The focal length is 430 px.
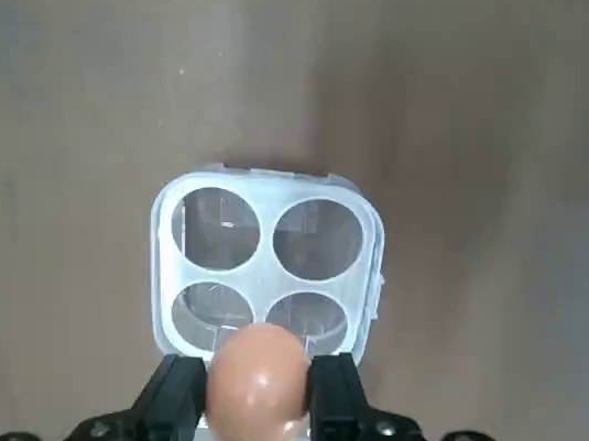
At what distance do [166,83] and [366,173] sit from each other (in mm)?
105

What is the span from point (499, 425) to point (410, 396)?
6.0cm

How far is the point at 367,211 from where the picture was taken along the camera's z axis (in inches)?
7.30

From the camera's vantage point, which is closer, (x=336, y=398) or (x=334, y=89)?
(x=336, y=398)

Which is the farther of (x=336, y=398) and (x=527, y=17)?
(x=527, y=17)

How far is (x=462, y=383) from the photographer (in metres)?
0.249

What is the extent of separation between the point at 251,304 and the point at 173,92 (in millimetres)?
108

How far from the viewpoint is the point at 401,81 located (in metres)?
0.200

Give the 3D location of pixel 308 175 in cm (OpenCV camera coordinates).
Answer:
(0.7, -2.2, 21.1)

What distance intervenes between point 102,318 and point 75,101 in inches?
4.70

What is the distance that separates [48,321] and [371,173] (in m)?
0.201

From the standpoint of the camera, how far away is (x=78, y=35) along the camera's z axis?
196 mm

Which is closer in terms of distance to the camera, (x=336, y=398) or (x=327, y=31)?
(x=336, y=398)

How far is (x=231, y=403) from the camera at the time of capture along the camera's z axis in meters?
0.120

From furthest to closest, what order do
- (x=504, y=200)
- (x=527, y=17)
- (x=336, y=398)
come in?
(x=504, y=200)
(x=527, y=17)
(x=336, y=398)

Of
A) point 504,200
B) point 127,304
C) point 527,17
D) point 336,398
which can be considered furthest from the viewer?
point 127,304

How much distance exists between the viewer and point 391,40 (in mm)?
195

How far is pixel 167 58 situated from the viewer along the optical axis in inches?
7.83

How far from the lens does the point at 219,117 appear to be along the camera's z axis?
0.206m

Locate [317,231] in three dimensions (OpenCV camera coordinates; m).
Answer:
(0.012, 0.006, 0.221)

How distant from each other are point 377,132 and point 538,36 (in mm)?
81

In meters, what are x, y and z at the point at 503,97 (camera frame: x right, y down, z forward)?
(0.097, -0.057, 0.201)

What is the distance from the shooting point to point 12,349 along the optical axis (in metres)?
0.248
